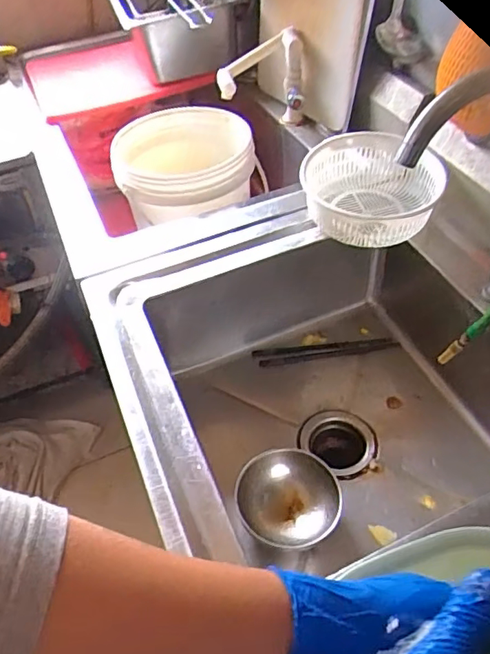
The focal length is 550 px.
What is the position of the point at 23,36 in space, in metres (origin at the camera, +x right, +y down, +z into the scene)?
(-0.704, -0.922, 1.732)

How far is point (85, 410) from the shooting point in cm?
157.4

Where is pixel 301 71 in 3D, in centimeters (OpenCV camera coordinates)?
(11.7, -53.2, 114.2)

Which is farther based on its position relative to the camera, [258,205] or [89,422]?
[89,422]

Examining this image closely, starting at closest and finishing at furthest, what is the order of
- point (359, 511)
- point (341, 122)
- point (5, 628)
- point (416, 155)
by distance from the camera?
point (5, 628), point (416, 155), point (359, 511), point (341, 122)

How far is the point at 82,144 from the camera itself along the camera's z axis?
1.574 metres

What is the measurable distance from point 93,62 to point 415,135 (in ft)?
4.130

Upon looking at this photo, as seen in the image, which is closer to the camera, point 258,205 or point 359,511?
point 359,511

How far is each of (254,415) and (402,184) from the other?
465mm

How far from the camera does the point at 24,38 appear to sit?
174.2cm

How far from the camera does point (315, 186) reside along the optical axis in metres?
0.956

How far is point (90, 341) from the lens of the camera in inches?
57.73

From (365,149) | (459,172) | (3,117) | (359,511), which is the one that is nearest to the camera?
(359,511)

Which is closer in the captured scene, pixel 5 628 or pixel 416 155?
pixel 5 628

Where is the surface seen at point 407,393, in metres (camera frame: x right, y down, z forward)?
(0.267, 0.109, 0.906)

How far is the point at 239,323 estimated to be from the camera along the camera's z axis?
961 millimetres

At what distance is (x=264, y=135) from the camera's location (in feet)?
4.020

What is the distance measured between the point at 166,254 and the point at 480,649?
69.2cm

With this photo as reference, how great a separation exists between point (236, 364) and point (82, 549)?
0.711 metres

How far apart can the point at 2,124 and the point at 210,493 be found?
1.053 m

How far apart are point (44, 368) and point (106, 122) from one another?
2.279 ft

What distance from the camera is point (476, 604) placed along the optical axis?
0.266 metres

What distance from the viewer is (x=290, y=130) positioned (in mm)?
1185
